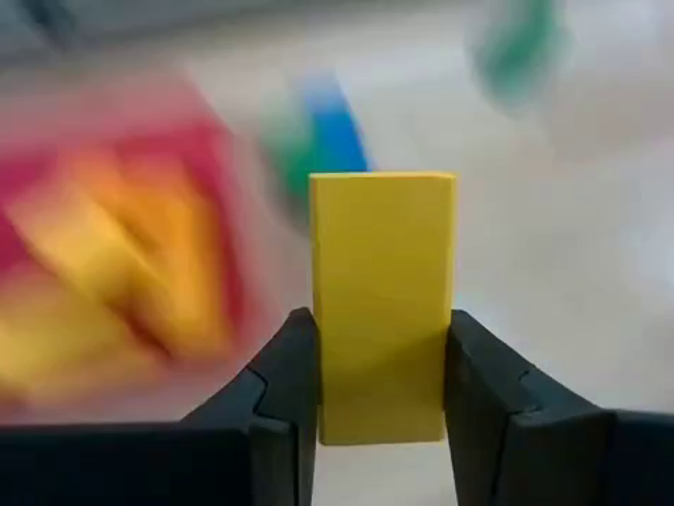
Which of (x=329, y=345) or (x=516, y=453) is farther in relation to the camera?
(x=329, y=345)

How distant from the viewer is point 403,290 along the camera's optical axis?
0.304ft

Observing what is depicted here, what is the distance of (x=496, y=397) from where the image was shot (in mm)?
70

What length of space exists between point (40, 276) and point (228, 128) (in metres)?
0.137

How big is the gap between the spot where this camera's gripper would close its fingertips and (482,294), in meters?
0.186

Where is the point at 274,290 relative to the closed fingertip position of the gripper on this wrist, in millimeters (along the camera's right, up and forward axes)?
(-45, -2, 155)

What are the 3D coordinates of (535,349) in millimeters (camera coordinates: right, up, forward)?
(119, -58, 273)

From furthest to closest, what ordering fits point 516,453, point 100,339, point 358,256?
point 100,339, point 358,256, point 516,453

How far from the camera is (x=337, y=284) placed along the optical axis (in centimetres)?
9.2

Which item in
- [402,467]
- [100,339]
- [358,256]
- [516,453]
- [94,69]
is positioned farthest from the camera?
[94,69]

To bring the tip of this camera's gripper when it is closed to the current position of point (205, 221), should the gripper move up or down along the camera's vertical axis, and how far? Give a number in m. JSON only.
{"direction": "up", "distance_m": 0.038}

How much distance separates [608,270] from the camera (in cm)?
29.0

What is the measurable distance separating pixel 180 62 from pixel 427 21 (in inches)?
6.72

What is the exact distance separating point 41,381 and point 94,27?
213 millimetres

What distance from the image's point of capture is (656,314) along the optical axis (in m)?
0.287

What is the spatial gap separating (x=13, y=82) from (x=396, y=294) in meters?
0.304

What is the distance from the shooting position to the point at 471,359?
0.080m

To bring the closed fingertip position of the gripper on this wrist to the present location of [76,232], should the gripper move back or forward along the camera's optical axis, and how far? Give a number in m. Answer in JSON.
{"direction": "forward", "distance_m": 0.097}

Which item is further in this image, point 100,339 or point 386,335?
point 100,339

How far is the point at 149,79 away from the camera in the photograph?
287mm

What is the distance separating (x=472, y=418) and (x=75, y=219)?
0.665ft

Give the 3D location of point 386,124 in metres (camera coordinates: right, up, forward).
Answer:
(0.032, 0.084, 0.297)

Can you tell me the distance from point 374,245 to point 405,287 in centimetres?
1.1

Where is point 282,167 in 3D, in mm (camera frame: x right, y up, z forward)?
(-34, 52, 281)

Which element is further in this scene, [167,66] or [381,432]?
[167,66]

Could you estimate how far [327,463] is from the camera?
0.810ft

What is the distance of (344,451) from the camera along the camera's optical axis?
0.818ft
